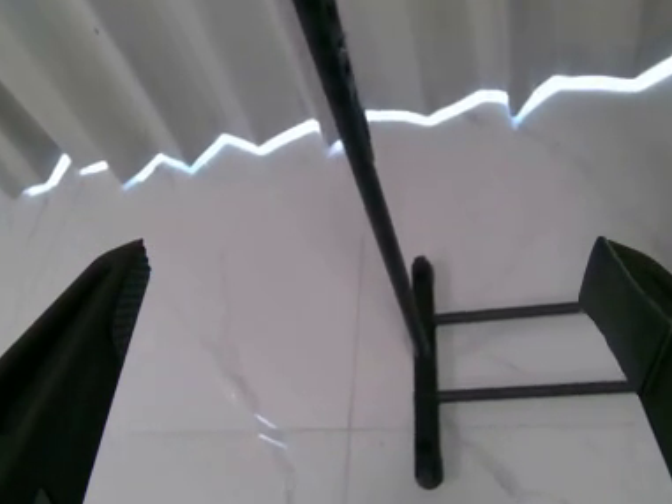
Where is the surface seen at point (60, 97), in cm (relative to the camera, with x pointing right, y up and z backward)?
(-60.4, 33.7, -124.6)

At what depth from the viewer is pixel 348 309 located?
1.040 meters

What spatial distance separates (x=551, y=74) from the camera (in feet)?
3.808

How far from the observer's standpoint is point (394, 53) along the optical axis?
1139 millimetres

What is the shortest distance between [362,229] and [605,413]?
1.751 feet

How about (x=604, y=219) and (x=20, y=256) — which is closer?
(x=604, y=219)

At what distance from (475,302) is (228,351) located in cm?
45.3

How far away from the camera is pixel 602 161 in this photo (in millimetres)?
1091

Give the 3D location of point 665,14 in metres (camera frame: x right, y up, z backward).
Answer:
(0.581, 0.418, -1.041)

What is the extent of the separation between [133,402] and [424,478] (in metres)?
0.552

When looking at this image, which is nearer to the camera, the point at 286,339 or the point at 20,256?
the point at 286,339

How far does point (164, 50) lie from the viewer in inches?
45.03

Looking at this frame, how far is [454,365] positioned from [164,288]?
0.611 metres

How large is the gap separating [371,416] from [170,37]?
0.805 meters

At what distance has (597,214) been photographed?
3.378 ft

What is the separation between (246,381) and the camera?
1.007 metres

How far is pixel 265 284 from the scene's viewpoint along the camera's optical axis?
1.119 m

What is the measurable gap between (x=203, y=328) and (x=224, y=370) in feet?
0.364

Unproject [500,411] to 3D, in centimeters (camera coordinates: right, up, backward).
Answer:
(24.5, -24.1, -86.3)

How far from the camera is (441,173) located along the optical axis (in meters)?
1.171

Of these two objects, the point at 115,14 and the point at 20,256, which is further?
the point at 20,256
